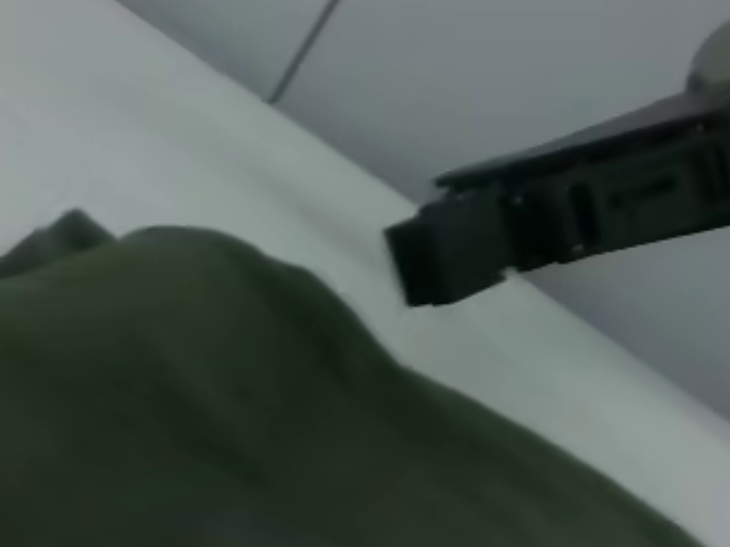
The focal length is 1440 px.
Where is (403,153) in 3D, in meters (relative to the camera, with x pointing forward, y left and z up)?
(0.829, -0.021, 0.068)

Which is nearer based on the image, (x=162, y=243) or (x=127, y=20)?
(x=162, y=243)

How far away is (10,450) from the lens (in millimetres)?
309

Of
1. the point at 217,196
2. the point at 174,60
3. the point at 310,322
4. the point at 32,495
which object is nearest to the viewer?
the point at 32,495

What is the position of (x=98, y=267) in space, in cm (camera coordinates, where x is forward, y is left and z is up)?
(37.8, 7.0, 0.2)

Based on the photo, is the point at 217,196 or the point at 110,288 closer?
the point at 110,288

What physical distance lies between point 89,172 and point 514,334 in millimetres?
228

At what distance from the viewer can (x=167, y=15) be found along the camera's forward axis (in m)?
0.84

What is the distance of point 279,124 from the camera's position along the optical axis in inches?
29.91

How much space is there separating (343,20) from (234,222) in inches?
10.86

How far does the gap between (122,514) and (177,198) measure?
258 millimetres

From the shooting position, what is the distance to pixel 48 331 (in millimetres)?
336

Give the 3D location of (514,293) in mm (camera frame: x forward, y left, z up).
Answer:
(734, -74, -10)

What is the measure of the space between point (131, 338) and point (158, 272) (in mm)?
36

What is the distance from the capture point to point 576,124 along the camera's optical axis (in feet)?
2.64

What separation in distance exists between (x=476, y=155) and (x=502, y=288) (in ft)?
0.39

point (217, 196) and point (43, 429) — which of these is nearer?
point (43, 429)

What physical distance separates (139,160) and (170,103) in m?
0.11

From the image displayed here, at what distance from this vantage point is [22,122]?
1.763ft

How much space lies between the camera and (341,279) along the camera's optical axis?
1.950 ft

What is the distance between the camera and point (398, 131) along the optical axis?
32.57 inches

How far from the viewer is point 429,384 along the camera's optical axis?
17.88 inches

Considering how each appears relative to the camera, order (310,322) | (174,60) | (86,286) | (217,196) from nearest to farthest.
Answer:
(86,286)
(310,322)
(217,196)
(174,60)
